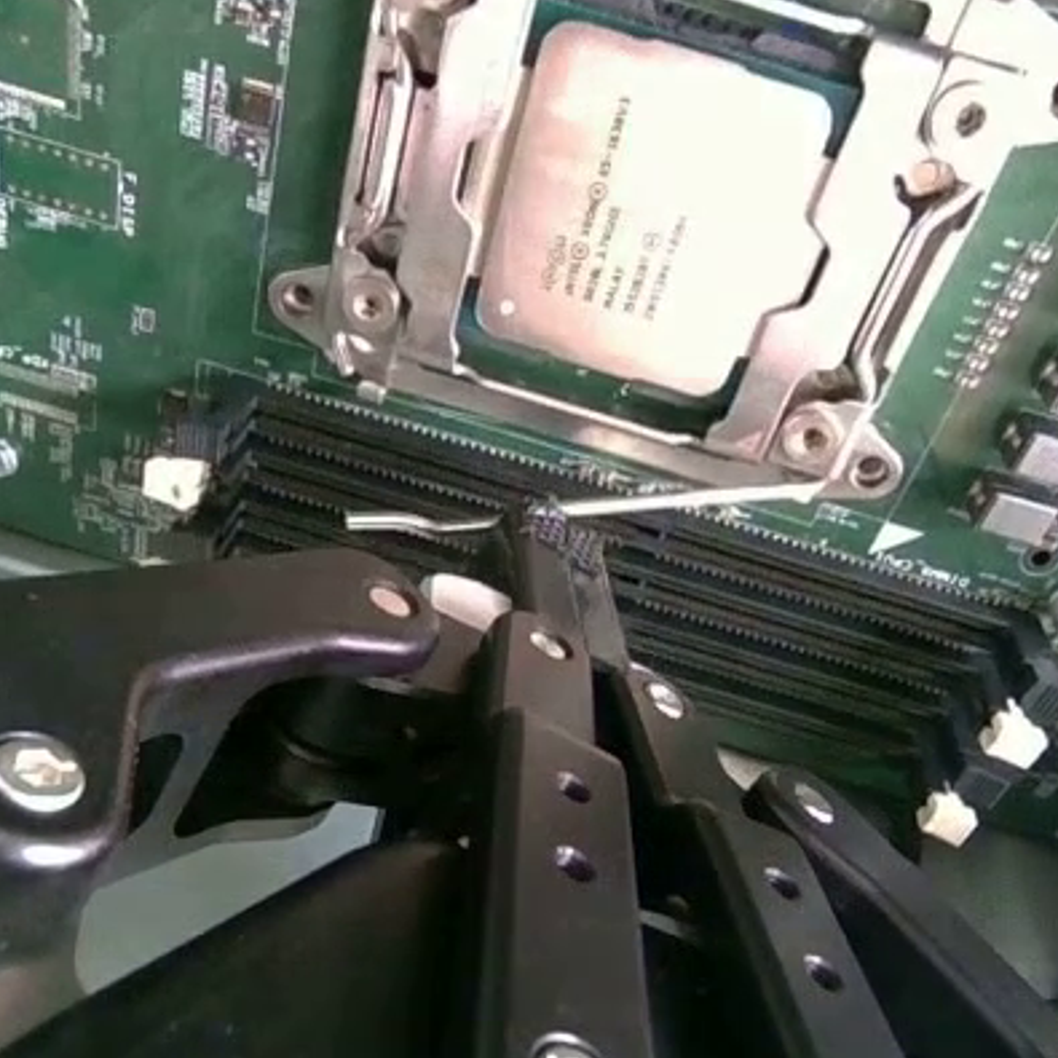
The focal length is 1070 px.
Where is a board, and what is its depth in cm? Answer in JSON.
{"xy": [87, 156], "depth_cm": 16.0}
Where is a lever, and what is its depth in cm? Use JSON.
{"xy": [705, 502], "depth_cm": 17.5}
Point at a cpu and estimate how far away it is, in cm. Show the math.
Location: (660, 194)
Opposite edges: (614, 377), (706, 55)
Span in the image = sqrt((706 - 614)^2 + (377 - 55)^2) = 335 px
True span ≈ 4.3 cm
Distance = focal length * true span / span in the image = 1070 * 4.3 / 335 = 13.7 cm
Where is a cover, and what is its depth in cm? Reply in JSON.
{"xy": [855, 223], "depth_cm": 14.0}
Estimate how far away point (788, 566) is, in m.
0.176
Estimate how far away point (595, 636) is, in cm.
13.8
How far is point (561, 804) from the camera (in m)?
0.092
